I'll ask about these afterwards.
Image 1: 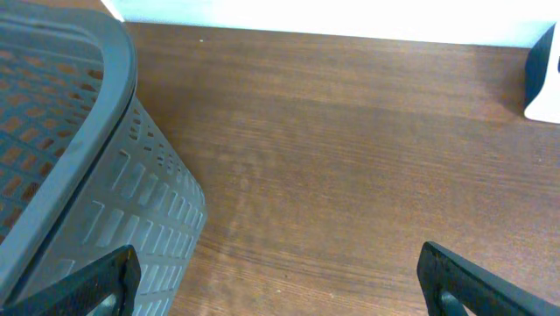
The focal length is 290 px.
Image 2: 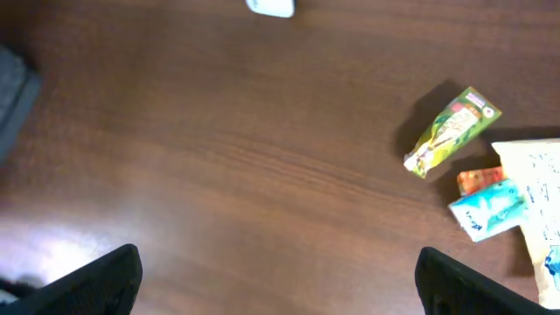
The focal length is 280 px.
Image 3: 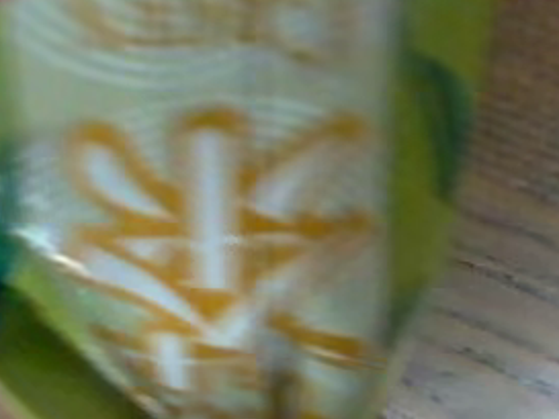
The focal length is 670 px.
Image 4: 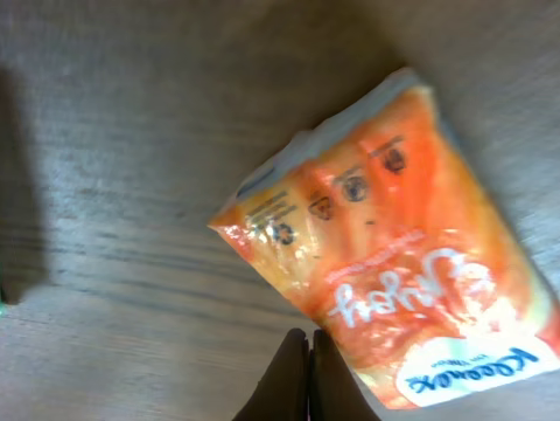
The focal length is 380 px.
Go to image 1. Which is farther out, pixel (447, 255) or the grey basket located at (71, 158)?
grey basket located at (71, 158)
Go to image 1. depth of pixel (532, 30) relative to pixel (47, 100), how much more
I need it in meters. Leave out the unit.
0.125
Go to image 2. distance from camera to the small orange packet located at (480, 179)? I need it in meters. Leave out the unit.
0.380
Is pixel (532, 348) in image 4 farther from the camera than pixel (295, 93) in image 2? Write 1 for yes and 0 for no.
0
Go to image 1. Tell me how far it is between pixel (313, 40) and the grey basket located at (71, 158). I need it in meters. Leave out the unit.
0.480
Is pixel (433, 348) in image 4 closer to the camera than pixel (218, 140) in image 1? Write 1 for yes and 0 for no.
1
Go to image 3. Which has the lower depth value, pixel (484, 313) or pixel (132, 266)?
pixel (132, 266)
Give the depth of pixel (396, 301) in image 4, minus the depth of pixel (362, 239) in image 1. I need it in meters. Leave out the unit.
-0.288
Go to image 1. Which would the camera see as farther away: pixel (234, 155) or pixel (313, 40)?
pixel (313, 40)
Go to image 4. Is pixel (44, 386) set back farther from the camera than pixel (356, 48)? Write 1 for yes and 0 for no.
1
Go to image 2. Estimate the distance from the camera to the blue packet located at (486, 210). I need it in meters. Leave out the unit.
0.348
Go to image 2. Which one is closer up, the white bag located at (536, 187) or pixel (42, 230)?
white bag located at (536, 187)
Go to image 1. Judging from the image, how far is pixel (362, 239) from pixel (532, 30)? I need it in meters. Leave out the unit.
0.423
